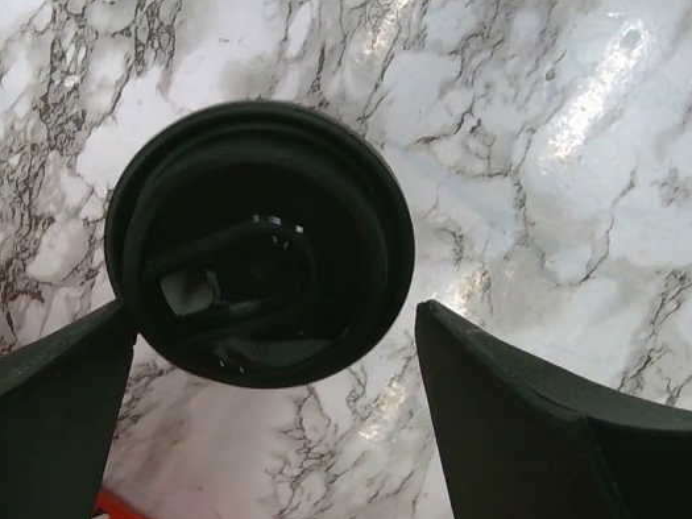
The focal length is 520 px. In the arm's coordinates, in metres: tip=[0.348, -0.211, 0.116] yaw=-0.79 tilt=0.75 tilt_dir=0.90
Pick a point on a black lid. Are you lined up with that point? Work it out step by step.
Black lid: pixel (259, 212)
Spot straight below the gripper: (274, 311)
Gap right in the picture ≈ -0.002 m
Gap up in the picture ≈ 0.029 m
Picture right, in the arm's axes = (cos(yaw), sin(yaw)) = (cos(-0.79), sin(-0.79)) = (0.704, -0.710)
Picture up, in the arm's axes = (-sin(yaw), cos(yaw)) = (0.710, 0.704)
Move = gap right × picture right + gap up × picture up = -0.002 × (0.704, -0.710) + 0.029 × (0.710, 0.704) = (0.019, 0.022) m
Goal = tip + move = (0.348, -0.211) + (0.019, 0.022) = (0.367, -0.189) m
Length of the move = √(0.019² + 0.022²) = 0.029 m
Lined up (within 0.02 m)? 0.029 ≥ 0.02, so no
